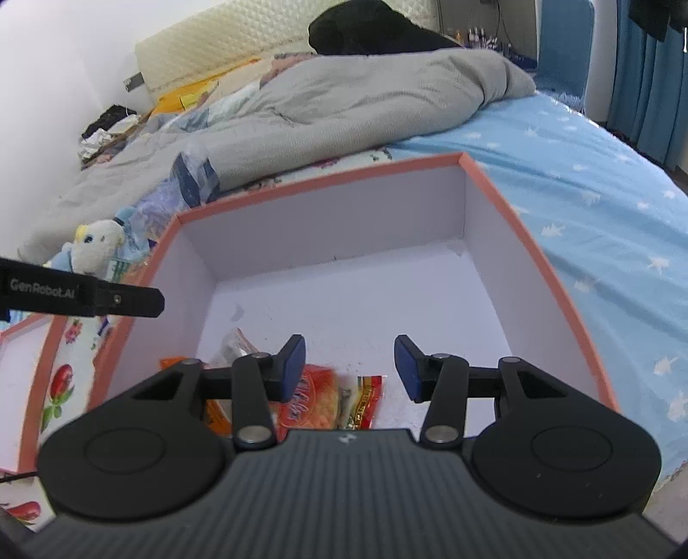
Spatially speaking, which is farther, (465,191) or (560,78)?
(560,78)

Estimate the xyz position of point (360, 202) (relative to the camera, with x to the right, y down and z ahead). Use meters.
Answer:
(0.013, -0.068, 0.339)

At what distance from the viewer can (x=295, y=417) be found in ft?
0.785

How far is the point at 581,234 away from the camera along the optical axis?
32.9cm

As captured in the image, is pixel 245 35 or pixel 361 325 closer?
pixel 361 325

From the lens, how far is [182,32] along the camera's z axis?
4.222 feet

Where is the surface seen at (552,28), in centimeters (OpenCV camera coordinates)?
(102.0, -118.9, 100.1)

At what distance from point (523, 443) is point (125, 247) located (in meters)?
0.583

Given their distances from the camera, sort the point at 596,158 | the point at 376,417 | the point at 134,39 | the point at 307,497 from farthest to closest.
the point at 134,39, the point at 596,158, the point at 376,417, the point at 307,497

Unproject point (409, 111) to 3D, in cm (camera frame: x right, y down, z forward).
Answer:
(11.7, -29.7, 55.3)

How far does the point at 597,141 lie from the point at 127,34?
241.0 cm

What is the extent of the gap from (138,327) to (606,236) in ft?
1.788

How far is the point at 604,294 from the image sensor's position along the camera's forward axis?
264mm

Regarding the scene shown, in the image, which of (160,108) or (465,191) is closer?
(465,191)

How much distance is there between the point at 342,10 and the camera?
86.3 centimetres

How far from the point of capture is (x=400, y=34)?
82.7cm

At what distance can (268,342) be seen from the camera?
329 mm

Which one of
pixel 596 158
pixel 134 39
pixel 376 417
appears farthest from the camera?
pixel 134 39

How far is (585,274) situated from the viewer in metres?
0.287

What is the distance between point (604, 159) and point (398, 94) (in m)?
0.444

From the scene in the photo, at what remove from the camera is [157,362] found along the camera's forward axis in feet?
0.852

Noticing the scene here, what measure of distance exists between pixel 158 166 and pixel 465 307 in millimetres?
694

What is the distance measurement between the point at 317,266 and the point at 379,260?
76 millimetres
